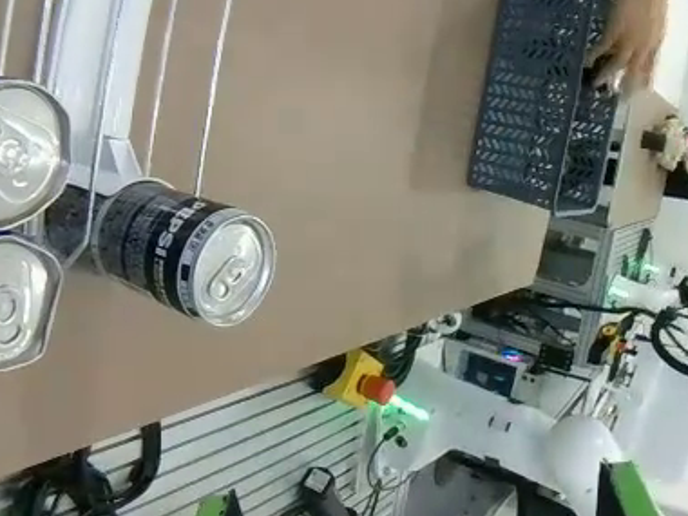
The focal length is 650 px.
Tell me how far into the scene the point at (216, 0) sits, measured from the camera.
43.3 cm.
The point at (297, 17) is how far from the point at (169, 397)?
31.8 cm.
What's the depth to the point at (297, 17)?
50.5 cm.
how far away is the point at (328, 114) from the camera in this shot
57.0 cm.
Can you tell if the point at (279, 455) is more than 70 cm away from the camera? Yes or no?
Yes.
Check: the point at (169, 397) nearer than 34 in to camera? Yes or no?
Yes.
